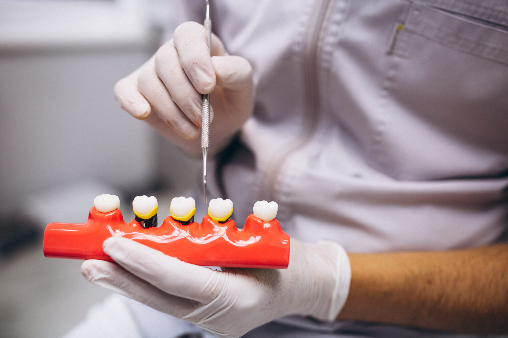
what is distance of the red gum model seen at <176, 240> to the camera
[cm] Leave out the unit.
31.3
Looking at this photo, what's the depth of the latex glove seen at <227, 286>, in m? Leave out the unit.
0.310
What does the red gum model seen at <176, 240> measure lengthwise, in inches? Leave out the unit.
7.4
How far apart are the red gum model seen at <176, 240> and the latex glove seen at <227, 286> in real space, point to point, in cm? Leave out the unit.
5.4
